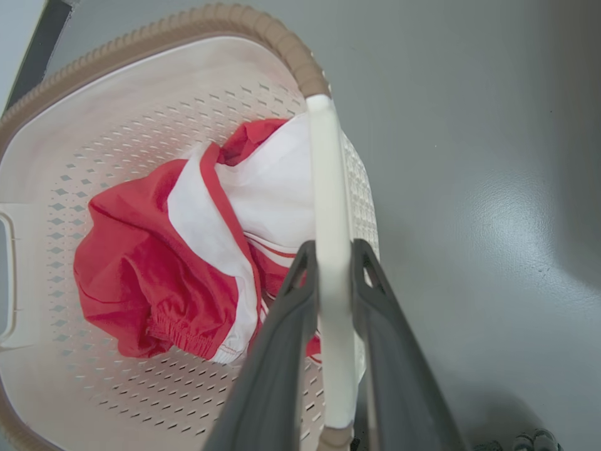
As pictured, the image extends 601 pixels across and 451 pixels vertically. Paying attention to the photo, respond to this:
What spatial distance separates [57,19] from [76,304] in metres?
0.437

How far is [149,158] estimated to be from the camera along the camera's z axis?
0.898ft

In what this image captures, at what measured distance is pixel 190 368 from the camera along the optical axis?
267 millimetres

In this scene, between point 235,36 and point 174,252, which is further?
point 174,252

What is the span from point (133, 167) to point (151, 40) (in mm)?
155

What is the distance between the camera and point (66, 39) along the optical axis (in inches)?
17.82

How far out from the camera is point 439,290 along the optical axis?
212 millimetres

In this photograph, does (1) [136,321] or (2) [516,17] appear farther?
(1) [136,321]

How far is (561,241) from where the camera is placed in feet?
0.590

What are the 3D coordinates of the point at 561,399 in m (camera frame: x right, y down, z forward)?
(0.164, 0.110, 0.176)

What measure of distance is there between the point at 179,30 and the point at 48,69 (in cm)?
48.7

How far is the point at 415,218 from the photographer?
0.222m

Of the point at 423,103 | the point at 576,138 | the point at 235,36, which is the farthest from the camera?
the point at 423,103

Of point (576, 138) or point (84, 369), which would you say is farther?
point (84, 369)

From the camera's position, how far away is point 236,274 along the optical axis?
22.5cm

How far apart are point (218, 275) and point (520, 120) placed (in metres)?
0.239

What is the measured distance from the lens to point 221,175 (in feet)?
0.727

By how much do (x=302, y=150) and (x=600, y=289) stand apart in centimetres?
20.6

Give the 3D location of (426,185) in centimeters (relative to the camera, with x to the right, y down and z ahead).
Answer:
(9.3, -3.0, 21.9)

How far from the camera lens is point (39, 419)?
8.37 inches

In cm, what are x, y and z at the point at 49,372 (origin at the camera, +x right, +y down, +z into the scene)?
(-19.8, 11.6, 24.8)

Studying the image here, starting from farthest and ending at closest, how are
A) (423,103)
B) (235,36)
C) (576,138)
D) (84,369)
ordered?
(84,369) → (423,103) → (576,138) → (235,36)

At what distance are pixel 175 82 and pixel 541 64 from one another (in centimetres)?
23.5
